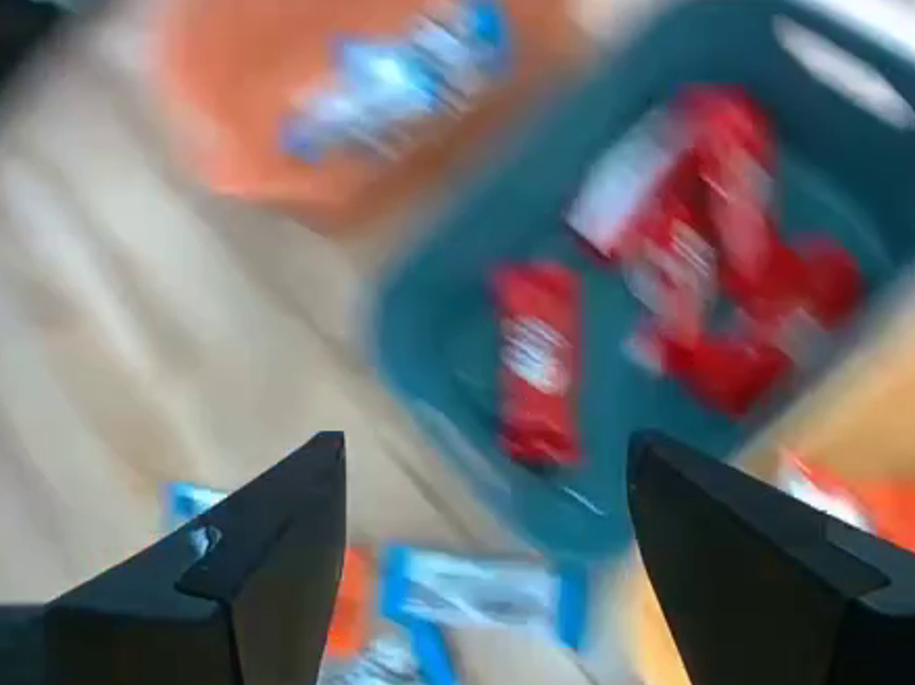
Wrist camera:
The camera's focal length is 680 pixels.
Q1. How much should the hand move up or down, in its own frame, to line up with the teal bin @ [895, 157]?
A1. up by 1.4 in

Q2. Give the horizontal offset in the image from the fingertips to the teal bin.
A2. right by 6.2 in

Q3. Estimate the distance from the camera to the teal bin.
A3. 9.7 in

